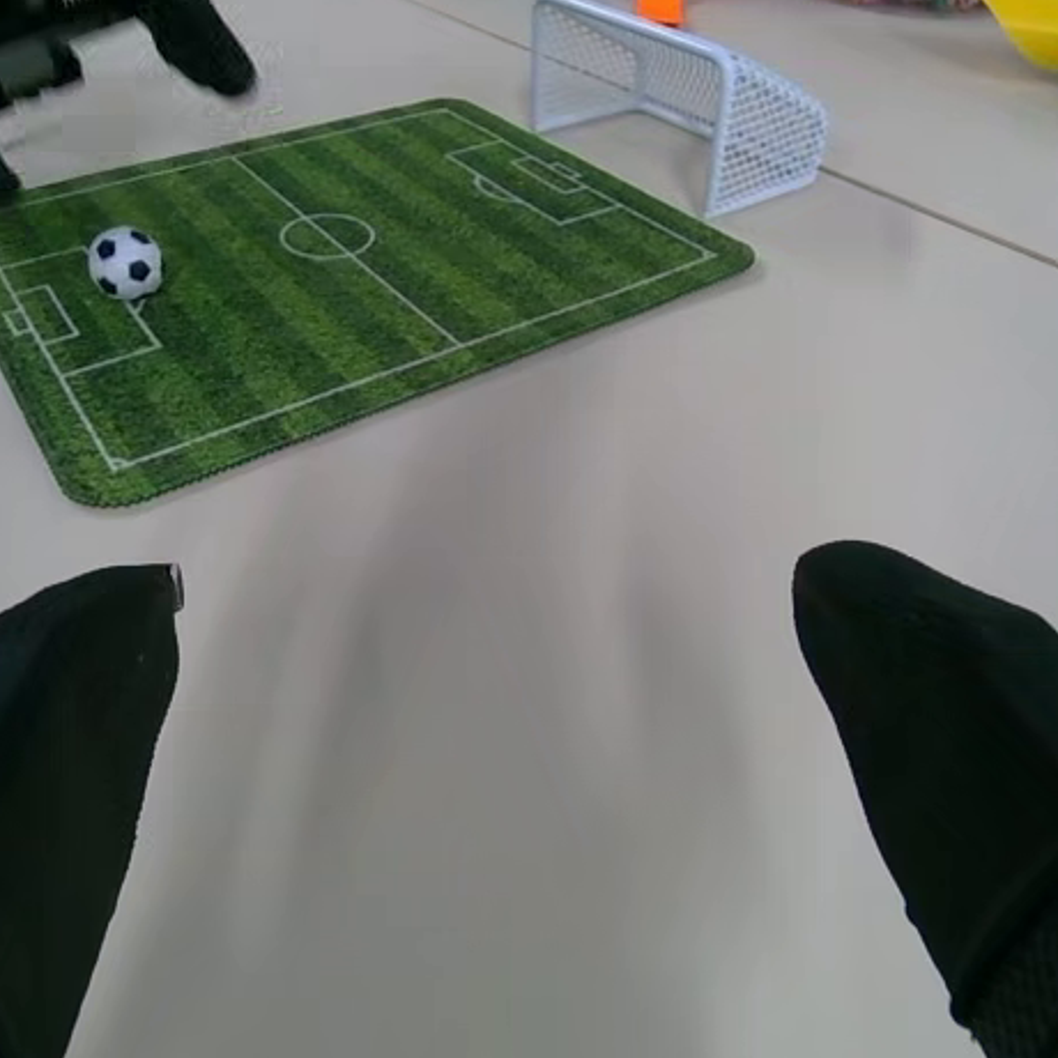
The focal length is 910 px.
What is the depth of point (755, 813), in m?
0.16
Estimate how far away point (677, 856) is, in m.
0.15
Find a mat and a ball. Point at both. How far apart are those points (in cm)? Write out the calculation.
Mat: at (401, 288), depth ≈ 29.1 cm
Ball: at (123, 261), depth ≈ 28.4 cm
Offset across the image ≈ 8.7 cm
Depth offset = 29.1 - 28.4 = 0.7 cm
Total distance = √(offset across the image² + depth offset²) = √(8.7² + 0.7²) = 8.7 cm
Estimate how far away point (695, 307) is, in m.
0.28
